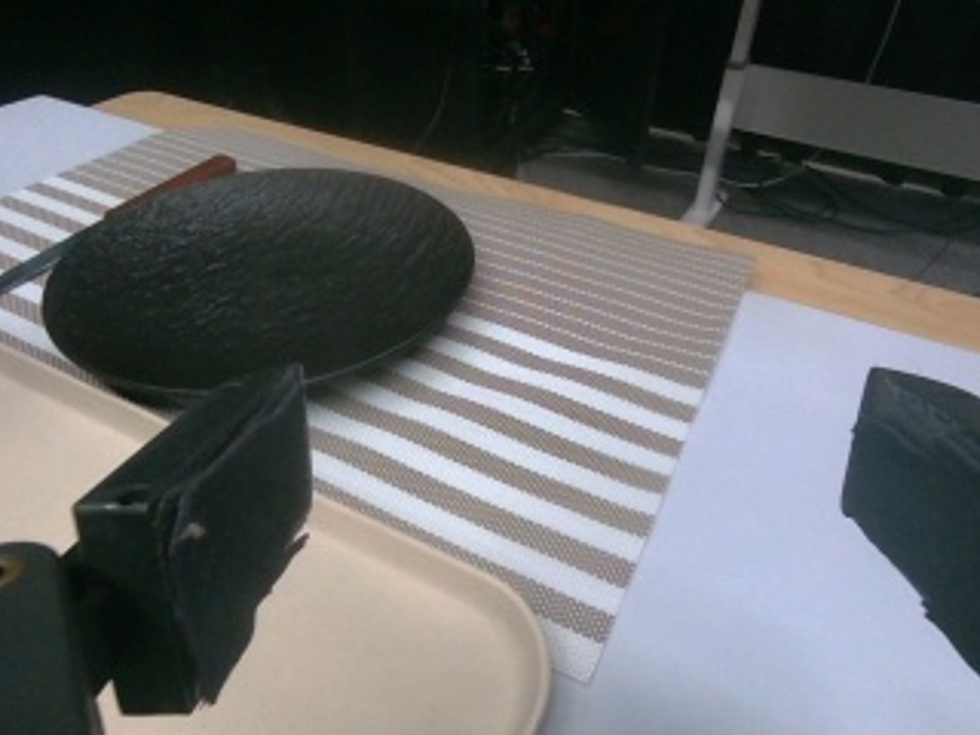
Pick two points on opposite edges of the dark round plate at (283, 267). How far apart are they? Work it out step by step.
Real size ≈ 20.2 cm
Opposite edges: (42, 312), (473, 251)
Size in pixels = √((473 − 42)² + (312 − 251)²) = 435 px
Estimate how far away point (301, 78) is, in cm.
149.4
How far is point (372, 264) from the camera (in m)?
0.359
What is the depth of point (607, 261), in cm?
39.0
